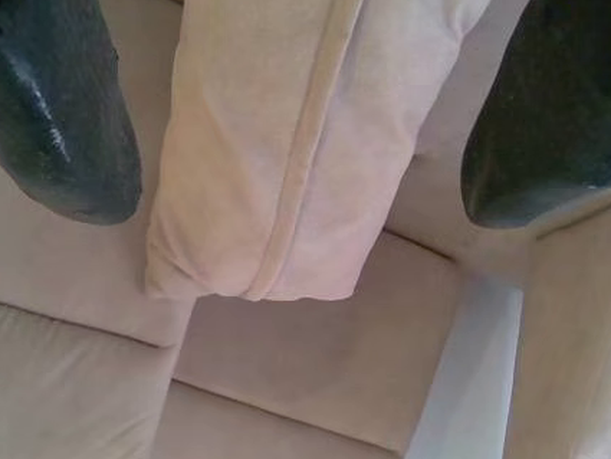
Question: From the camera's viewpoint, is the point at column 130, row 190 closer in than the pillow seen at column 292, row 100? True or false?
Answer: true

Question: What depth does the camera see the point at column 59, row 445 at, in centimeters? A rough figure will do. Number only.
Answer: 60

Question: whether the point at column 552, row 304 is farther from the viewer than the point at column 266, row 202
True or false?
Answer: true

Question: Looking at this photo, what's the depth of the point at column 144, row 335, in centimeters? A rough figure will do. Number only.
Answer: 66

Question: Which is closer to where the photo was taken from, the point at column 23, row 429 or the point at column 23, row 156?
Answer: point at column 23, row 156

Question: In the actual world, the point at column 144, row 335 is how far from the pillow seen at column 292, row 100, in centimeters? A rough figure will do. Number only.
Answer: 33

